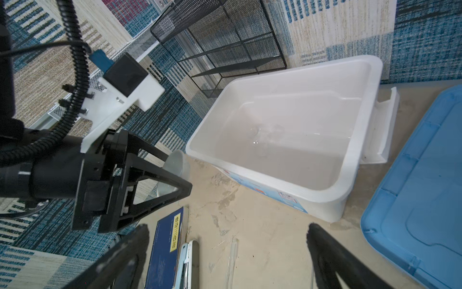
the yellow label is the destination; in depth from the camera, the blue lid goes farther
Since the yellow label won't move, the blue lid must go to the left in the image to meet it.
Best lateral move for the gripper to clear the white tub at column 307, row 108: left.
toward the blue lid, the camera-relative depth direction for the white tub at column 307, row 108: closer
